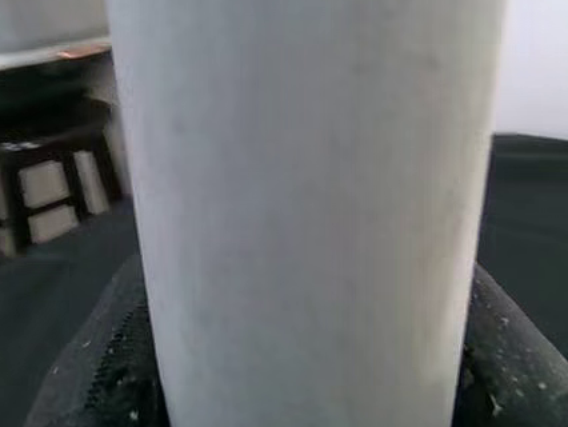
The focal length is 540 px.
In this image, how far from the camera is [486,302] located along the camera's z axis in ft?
0.241

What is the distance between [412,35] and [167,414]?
0.160 ft

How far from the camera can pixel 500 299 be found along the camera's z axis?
0.246ft

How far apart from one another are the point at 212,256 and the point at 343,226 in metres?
0.013

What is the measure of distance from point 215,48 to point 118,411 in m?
0.040

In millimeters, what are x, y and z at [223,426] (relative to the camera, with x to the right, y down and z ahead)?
(-7, 22, 58)

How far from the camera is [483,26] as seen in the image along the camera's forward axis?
52 mm

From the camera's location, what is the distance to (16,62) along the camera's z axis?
2.572ft

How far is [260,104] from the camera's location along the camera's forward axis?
49 millimetres

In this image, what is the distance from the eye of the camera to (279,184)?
0.171 ft

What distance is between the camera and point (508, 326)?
6.9cm

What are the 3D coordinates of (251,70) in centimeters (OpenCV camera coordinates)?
(-0.3, -1.3, 4.8)

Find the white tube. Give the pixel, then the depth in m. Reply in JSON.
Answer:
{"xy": [308, 179], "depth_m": 0.052}

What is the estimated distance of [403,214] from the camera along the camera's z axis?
0.183 ft

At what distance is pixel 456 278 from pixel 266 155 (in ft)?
0.083
